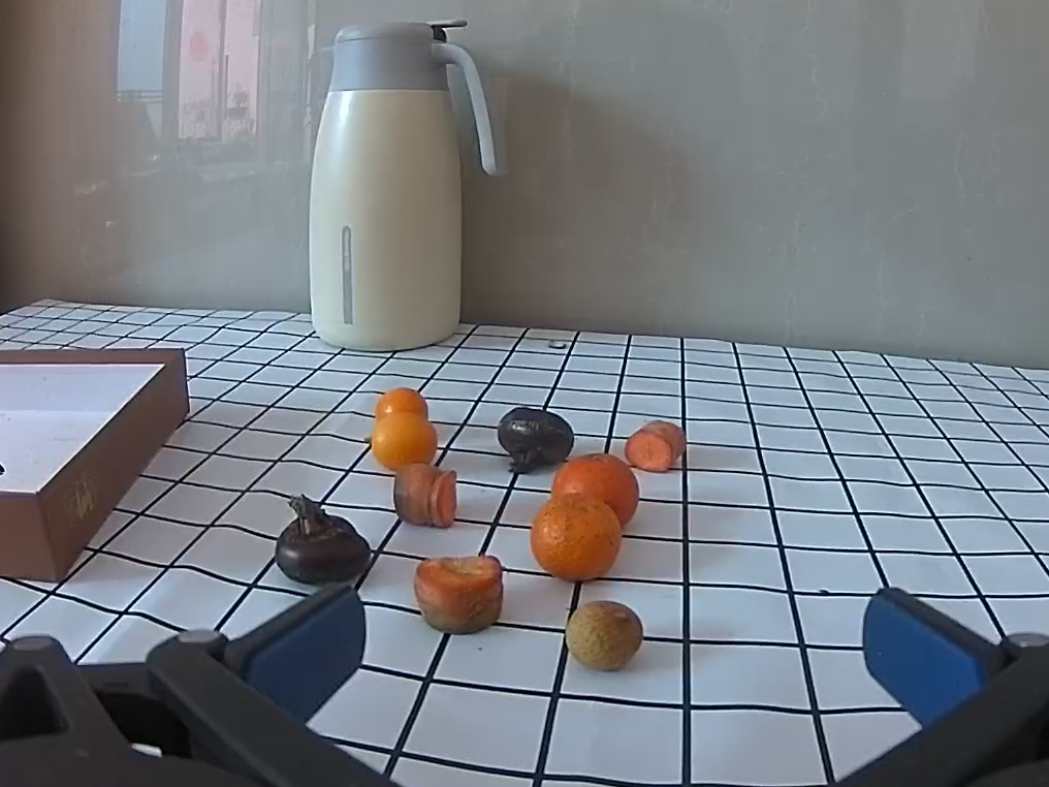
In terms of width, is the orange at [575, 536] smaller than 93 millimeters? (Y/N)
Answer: Y
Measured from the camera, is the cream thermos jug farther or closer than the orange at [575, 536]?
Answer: farther
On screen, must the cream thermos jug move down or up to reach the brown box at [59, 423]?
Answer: down
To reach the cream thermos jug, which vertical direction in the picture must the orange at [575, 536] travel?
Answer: up
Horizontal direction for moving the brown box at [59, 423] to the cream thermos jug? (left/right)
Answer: right
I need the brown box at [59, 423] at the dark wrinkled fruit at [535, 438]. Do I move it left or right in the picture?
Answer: right
